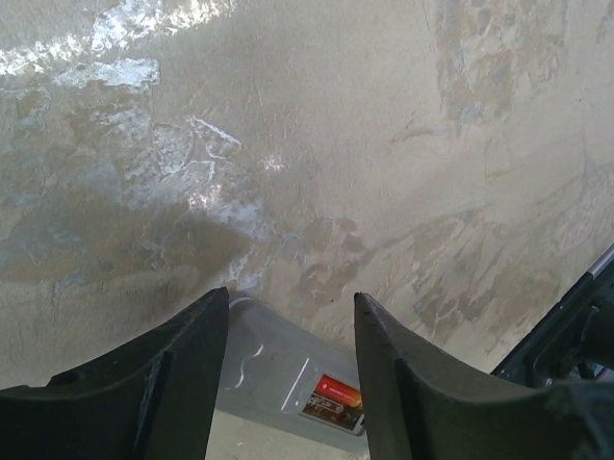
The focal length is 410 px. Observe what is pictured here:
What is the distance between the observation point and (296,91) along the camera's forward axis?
18.1 centimetres

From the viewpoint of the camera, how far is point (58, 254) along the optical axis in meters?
0.144

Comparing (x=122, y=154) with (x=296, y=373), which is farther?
(x=296, y=373)

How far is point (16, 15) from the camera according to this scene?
12.4 centimetres

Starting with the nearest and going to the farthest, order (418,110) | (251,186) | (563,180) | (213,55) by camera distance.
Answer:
(213,55) < (251,186) < (418,110) < (563,180)

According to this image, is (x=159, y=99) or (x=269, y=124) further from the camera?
(x=269, y=124)

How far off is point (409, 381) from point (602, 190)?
41.9cm

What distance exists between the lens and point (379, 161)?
0.218 meters

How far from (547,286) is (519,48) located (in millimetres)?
219

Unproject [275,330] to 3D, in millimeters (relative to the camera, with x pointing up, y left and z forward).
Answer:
(-47, 15, 192)

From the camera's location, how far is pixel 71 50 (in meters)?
0.133

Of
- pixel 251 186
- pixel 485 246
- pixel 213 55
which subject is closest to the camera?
pixel 213 55

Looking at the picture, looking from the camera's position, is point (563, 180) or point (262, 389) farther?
point (563, 180)

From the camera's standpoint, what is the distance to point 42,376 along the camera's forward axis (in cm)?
15.0

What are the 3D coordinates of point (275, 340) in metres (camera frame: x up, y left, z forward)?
(-0.052, 0.015, 0.190)

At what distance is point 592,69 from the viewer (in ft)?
1.058

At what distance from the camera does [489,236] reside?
11.60 inches

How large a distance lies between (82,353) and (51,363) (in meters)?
0.011

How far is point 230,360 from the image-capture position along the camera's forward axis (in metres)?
0.180

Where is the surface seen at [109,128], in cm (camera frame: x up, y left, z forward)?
(3.6, 7.0, 14.4)

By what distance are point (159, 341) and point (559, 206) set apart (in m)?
0.359

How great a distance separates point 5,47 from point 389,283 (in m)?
0.207

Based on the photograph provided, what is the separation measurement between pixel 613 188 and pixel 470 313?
23.4cm
